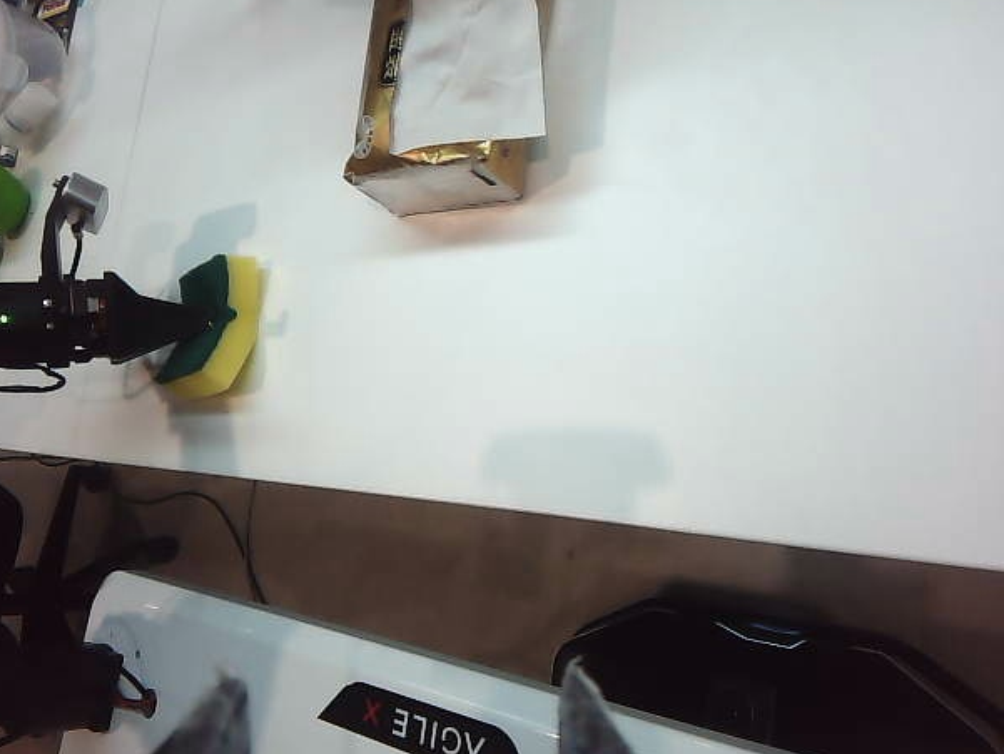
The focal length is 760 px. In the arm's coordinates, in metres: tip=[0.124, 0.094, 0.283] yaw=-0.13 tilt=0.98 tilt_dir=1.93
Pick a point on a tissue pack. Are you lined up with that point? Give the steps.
Tissue pack: pixel (453, 176)
Going straight down, the gripper lands at: (980, 620)
Offset right in the picture ≈ -0.166 m
Offset up in the picture ≈ 0.235 m
Picture right, in the arm's axes = (cos(yaw), sin(yaw)) = (cos(-0.13), sin(-0.13)) = (0.992, -0.130)
Picture up, in the arm's axes = (-sin(yaw), cos(yaw)) = (0.130, 0.992)
Move = offset right · picture right + offset up · picture up = -0.166 · (0.992, -0.130) + 0.235 · (0.130, 0.992) = (-0.134, 0.255) m
New position = tip + move = (0.124, 0.094) + (-0.134, 0.255) = (-0.010, 0.349) m
Distance to move = √((-0.134)² + 0.255²) = 0.288 m
Lined up (within 0.02 m)? 0.288 ≥ 0.02, so no
